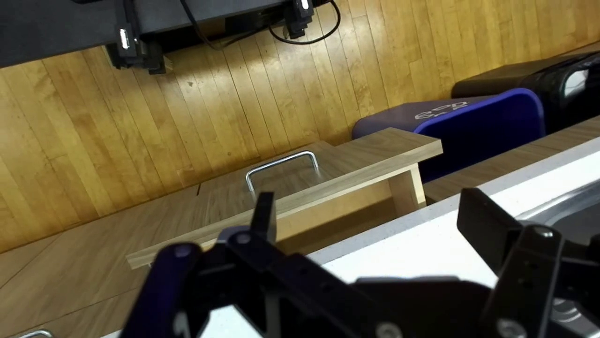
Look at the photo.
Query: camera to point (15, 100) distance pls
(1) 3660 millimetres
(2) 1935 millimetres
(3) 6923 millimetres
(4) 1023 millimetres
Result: (4)
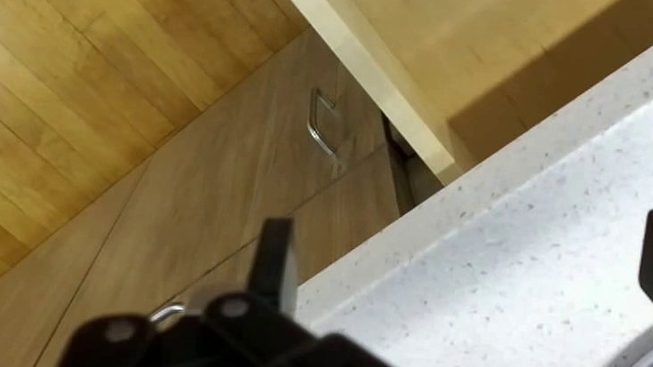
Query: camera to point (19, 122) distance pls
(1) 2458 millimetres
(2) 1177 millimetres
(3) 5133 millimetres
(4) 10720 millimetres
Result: (2)
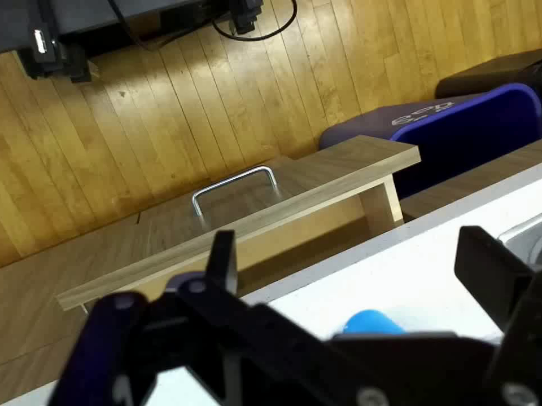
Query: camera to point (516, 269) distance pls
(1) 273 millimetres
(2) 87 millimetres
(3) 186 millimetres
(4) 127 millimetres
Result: (4)
